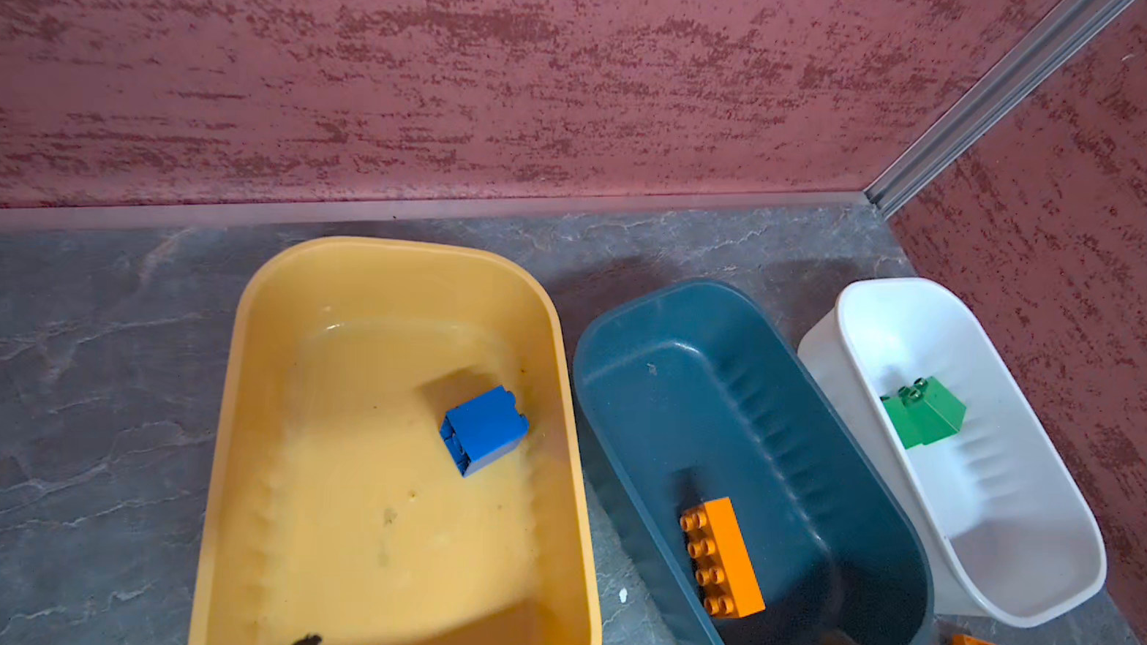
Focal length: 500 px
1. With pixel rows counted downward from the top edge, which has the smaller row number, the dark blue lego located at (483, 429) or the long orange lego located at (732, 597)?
the dark blue lego
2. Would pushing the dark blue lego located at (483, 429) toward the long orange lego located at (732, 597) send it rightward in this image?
yes
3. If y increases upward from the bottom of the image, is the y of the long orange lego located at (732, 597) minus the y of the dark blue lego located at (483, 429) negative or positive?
negative
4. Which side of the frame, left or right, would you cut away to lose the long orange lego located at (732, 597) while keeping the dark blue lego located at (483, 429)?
right
